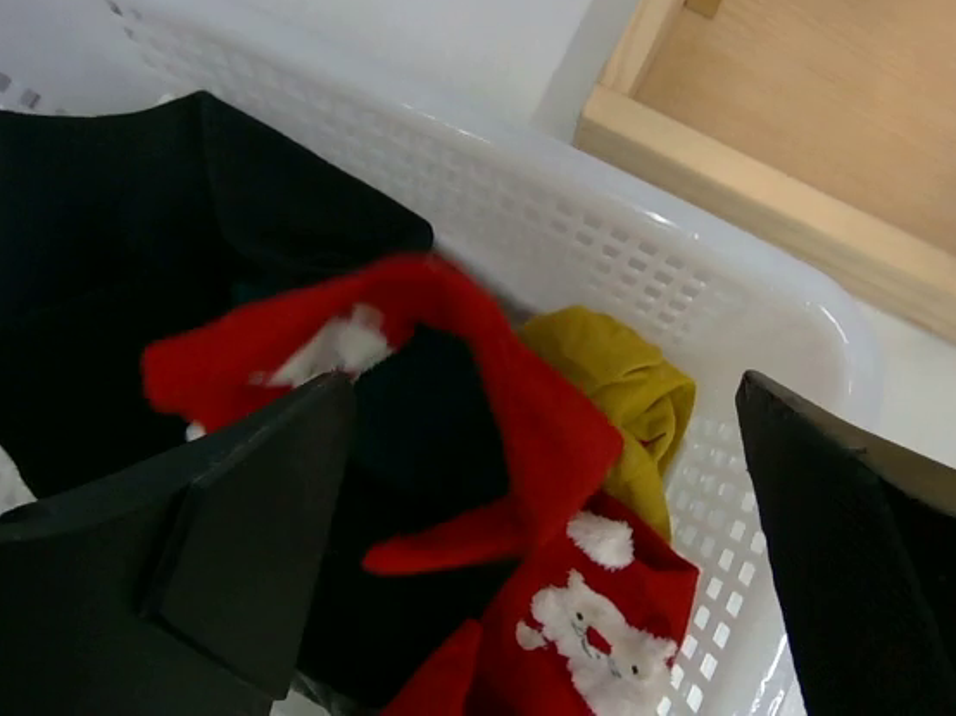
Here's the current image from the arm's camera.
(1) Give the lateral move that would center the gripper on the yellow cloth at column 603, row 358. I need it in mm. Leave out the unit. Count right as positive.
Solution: 25
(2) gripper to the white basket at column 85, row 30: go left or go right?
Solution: left
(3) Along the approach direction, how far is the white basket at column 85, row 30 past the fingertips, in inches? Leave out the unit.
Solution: 6.0
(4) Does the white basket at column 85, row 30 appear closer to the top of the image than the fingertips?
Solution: yes
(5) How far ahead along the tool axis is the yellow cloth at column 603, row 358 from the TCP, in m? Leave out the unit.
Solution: 0.067
